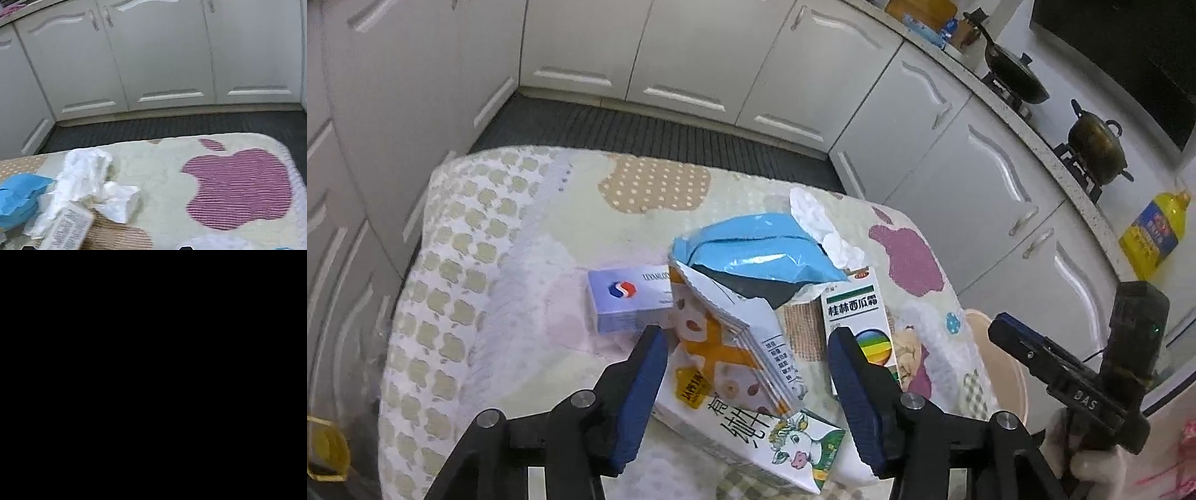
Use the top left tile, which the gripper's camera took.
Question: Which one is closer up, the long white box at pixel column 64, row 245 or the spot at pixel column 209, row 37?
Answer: long white box at pixel column 64, row 245

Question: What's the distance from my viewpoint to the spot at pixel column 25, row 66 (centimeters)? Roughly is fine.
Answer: 126

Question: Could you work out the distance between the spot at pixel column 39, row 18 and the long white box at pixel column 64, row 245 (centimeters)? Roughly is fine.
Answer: 126

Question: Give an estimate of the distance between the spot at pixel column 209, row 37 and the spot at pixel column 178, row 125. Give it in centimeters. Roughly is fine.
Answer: 46

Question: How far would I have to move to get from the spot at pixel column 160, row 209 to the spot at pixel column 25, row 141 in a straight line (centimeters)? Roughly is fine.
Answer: 114

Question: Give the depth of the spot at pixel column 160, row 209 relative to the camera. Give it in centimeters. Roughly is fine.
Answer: 26

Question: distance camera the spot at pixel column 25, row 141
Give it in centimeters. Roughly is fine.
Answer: 121

